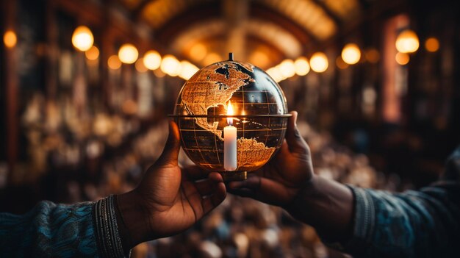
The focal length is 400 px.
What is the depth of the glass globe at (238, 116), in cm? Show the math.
Opposite edges: (189, 159), (271, 77)
Physical size: about 13.0 cm
Size in the image = sqrt((271 - 189)^2 + (159 - 77)^2) = 116 px
Depth = focal length * physical size / size in the image = 400 * 13.0 / 116 = 44.8 cm
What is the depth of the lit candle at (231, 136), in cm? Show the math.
Opposite edges: (230, 102), (230, 171)
Physical size: about 7.0 cm
Size in the image = 171 - 102 = 69 px
Depth = focal length * physical size / size in the image = 400 * 7.0 / 69 = 40.6 cm
